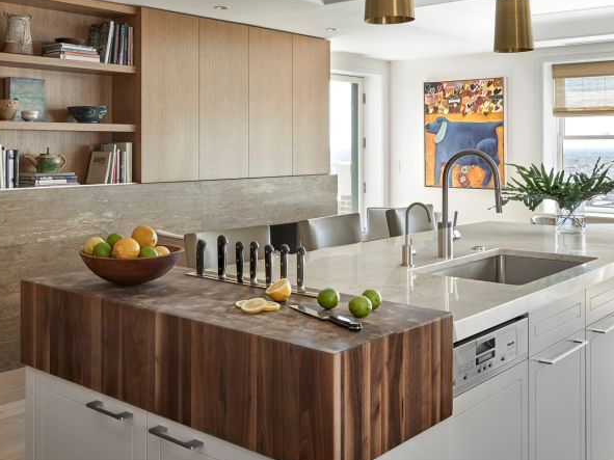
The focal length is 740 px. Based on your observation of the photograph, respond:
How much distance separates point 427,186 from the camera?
325 inches

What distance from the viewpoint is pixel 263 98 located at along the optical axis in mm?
5872

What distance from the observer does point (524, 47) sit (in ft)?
9.83

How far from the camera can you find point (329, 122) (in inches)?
263

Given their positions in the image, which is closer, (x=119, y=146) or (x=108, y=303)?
(x=108, y=303)

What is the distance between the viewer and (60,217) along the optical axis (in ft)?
14.6

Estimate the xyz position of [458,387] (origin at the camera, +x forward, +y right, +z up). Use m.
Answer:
(1.87, 0.37, -0.39)

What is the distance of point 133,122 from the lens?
4.94 metres

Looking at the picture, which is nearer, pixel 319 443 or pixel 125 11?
pixel 319 443

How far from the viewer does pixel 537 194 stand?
3.80 m

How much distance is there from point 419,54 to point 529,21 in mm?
4957

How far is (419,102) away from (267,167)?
2.91 metres

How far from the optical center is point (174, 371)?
1.68m

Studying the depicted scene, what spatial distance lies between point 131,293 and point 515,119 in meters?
6.49

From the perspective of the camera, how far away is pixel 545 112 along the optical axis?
24.9ft

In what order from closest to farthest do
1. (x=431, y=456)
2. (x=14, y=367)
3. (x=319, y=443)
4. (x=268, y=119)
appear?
(x=319, y=443) → (x=431, y=456) → (x=14, y=367) → (x=268, y=119)

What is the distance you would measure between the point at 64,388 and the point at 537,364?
1.38 m

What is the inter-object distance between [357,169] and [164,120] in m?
3.50

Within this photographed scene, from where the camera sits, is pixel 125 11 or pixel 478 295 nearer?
pixel 478 295

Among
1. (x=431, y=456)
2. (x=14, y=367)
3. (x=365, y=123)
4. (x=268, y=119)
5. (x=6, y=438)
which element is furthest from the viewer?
(x=365, y=123)

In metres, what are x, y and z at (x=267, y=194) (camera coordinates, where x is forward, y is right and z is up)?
(5.92, -0.32, 0.28)

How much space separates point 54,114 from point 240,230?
1.73 meters

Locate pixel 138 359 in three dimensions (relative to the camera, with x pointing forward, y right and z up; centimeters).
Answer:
(176, -40, -31)
